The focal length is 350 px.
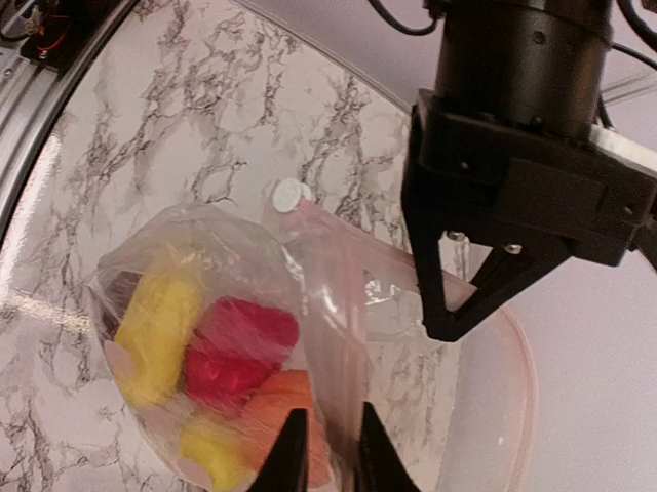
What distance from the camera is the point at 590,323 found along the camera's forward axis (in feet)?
1.46

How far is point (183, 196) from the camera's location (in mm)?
364

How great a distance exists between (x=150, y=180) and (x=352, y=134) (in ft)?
1.03

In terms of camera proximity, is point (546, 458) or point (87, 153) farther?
point (546, 458)

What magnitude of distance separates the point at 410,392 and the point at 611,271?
1.283 feet

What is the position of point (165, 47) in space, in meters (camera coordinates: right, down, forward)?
(-0.196, -0.248, 0.373)

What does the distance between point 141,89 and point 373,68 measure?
1.480ft

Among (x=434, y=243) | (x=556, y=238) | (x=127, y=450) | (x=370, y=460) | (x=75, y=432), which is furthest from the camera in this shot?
(x=127, y=450)

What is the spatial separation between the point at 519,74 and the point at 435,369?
56.5cm

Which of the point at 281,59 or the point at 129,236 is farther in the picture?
the point at 281,59

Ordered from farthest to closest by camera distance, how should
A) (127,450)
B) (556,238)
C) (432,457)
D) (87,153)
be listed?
1. (432,457)
2. (87,153)
3. (127,450)
4. (556,238)

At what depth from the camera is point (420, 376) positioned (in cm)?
53.1

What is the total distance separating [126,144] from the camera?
1.094 ft

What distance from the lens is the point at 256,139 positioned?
16.91 inches

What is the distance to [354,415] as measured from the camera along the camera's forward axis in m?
0.09

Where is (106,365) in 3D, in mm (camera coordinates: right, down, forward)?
(-209, 119, 288)

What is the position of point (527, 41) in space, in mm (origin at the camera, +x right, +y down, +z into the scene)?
(56, -54, 73)

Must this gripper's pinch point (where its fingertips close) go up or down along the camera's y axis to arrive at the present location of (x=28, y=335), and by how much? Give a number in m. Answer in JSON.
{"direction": "down", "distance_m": 0.036}

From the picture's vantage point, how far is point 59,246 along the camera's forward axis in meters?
0.28

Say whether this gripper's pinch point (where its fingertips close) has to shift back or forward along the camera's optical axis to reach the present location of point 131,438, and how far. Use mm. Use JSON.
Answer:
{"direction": "forward", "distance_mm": 192}

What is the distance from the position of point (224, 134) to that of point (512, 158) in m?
0.39

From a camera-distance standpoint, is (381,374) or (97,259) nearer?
(97,259)

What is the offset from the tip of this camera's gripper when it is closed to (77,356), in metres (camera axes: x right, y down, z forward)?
(-0.234, 0.057, 0.179)

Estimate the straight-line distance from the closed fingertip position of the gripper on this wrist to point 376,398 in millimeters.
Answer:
424

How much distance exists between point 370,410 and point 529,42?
0.357 feet

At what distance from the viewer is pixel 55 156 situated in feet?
0.94

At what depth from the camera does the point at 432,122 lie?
0.07 m
